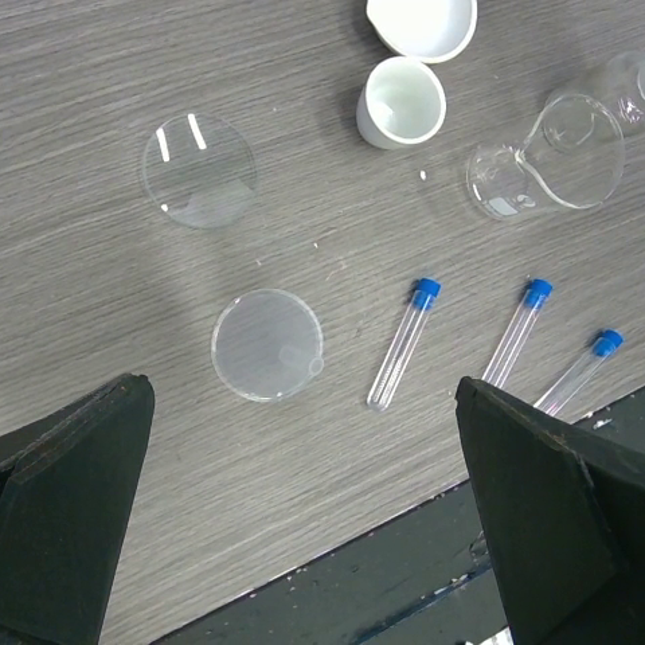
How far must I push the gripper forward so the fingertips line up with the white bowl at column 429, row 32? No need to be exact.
About 0.24 meters.
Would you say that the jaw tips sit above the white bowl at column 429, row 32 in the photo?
No.
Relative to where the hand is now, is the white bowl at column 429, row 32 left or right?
Right.
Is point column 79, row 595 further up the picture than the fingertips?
No.
